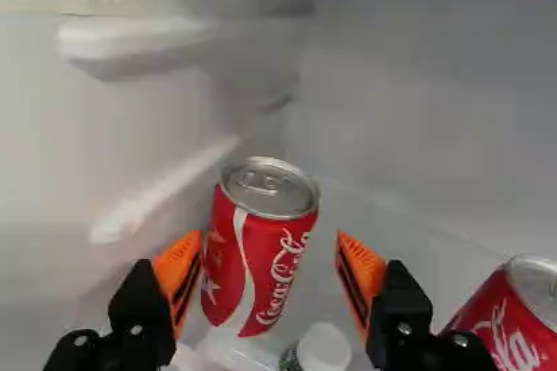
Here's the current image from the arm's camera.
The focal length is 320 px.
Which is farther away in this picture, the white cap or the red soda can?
The white cap
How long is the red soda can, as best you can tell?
106mm
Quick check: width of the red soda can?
52mm
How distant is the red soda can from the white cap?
137mm
